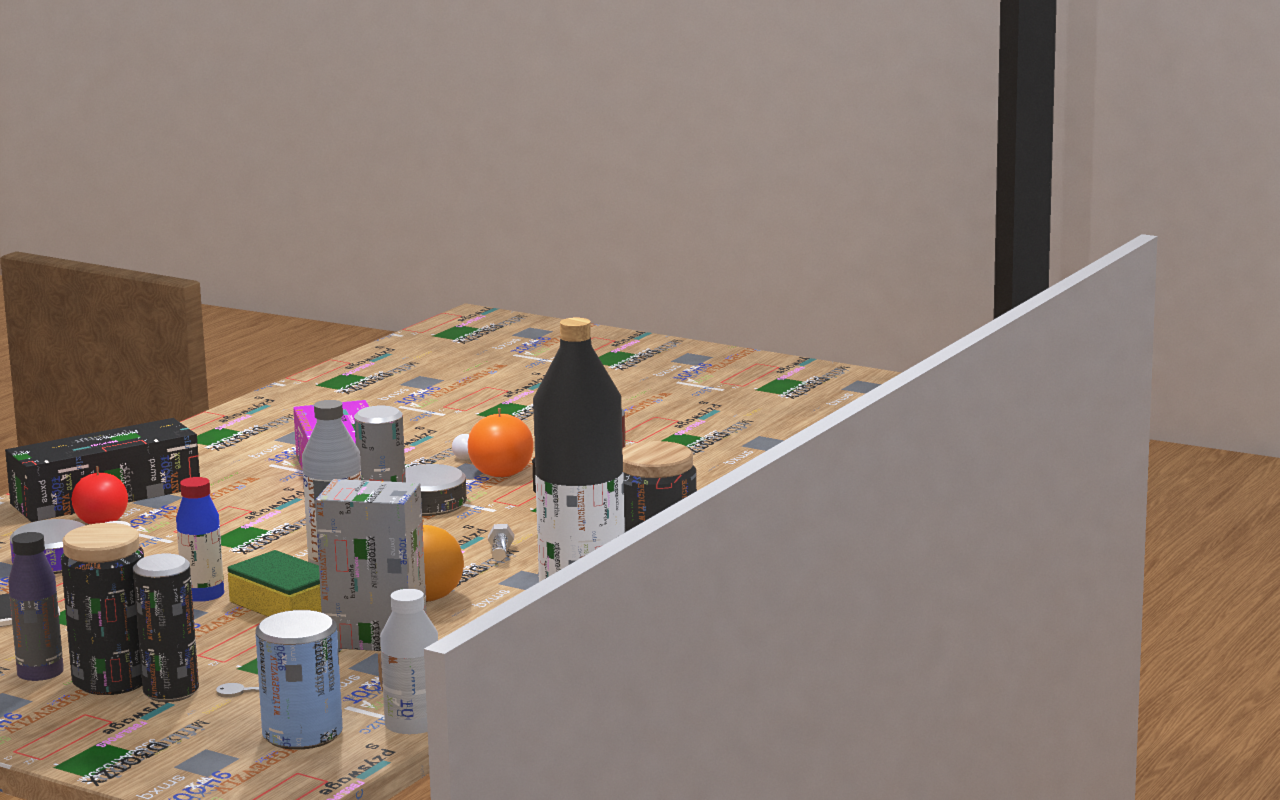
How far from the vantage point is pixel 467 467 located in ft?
10.619

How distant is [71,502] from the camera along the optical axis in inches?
122.25

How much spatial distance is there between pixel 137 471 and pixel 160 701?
581 millimetres

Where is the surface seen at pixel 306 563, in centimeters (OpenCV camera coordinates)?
(-34.5, 16.9, 283.7)

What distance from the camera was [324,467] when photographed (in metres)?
2.872

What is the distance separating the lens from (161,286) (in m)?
4.755

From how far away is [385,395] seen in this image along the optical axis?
3509 mm

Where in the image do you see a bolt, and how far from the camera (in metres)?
(500, 540), 2.947 metres

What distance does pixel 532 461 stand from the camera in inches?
123.69

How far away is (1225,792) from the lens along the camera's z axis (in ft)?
13.595

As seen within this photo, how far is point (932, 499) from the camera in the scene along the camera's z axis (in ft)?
9.464

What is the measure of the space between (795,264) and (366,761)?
3.637m

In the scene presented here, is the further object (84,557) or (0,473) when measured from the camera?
(0,473)

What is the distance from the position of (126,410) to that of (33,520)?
1.814 m

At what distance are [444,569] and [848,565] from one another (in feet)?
1.356

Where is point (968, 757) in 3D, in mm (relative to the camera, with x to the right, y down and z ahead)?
(368, 400, 3070)

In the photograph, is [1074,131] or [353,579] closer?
[353,579]

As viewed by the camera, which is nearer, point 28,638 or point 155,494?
point 28,638
